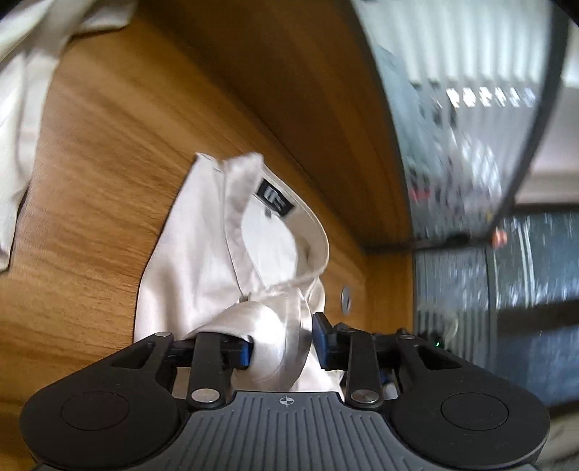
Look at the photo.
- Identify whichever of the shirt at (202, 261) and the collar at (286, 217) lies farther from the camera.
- The collar sits farther back.
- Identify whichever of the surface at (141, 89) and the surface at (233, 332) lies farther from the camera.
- The surface at (141, 89) sits farther back.
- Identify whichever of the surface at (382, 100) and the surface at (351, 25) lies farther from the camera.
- The surface at (382, 100) sits farther back.
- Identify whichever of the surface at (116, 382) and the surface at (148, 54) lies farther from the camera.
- The surface at (148, 54) sits farther back.
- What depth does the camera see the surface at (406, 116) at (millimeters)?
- Approximately 238 mm.
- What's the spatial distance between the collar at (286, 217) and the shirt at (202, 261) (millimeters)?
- Roughly 117 mm.
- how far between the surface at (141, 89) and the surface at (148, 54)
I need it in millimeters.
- roughly 29 mm
